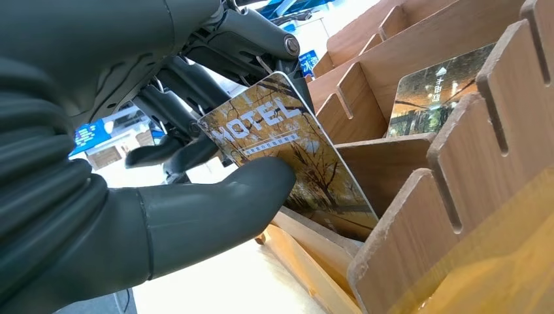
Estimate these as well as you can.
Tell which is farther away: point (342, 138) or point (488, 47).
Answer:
point (342, 138)
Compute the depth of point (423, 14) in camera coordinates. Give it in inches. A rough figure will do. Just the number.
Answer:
7
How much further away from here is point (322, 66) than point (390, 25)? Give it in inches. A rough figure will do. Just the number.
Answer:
3
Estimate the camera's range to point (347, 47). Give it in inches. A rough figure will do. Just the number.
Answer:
10
